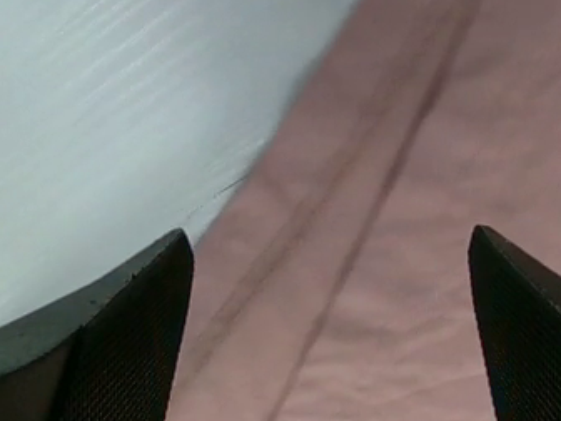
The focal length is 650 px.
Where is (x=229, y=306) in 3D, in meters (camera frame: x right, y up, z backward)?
(-0.016, -0.031, -0.218)

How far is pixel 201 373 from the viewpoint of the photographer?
22.7 cm

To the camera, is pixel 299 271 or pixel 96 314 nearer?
pixel 96 314

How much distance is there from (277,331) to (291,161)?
2.30 inches

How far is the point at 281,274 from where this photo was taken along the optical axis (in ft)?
0.70

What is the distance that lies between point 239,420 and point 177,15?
13.7cm

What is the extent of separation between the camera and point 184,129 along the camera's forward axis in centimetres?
20.1

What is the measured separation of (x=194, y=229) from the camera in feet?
0.69

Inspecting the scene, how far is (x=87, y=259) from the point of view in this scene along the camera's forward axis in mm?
218

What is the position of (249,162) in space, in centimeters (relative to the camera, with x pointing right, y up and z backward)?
(-0.9, 1.5, -20.2)

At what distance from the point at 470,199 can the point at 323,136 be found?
0.05 meters

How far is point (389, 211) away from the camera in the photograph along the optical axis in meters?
0.20

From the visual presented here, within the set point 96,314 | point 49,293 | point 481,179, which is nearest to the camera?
point 96,314

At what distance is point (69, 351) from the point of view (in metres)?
0.09

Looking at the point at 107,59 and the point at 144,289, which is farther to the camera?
the point at 107,59

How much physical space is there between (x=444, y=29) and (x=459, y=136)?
0.105 feet

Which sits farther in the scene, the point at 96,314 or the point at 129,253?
the point at 129,253

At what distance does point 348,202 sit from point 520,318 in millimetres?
95

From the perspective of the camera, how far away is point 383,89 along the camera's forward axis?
0.19 metres

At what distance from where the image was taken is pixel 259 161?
20.1cm

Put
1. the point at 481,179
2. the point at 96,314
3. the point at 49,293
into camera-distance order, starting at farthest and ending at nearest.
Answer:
the point at 49,293 → the point at 481,179 → the point at 96,314

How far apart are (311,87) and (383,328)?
8.2cm

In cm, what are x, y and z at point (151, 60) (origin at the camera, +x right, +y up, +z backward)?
(-3.8, 4.5, -19.6)
